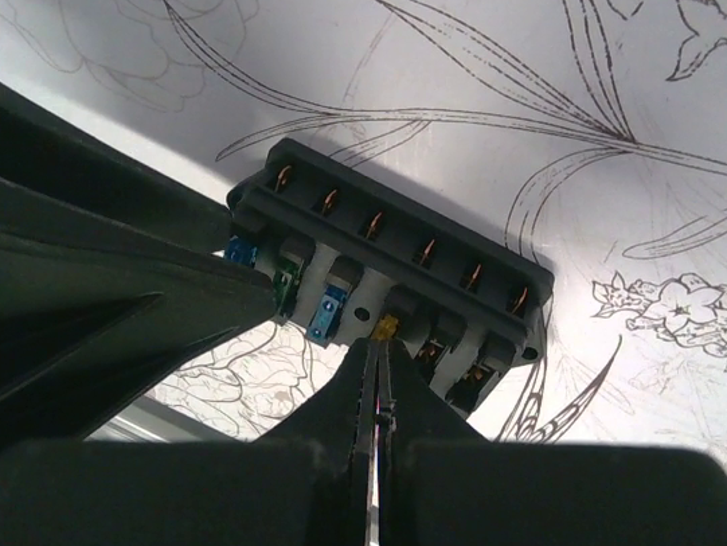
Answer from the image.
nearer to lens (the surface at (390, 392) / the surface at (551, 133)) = surface at (390, 392)
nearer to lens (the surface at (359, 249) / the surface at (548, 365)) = surface at (359, 249)
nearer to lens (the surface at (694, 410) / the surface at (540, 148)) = surface at (540, 148)
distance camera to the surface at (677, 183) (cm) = 13
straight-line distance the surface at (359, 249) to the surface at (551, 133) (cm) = 6
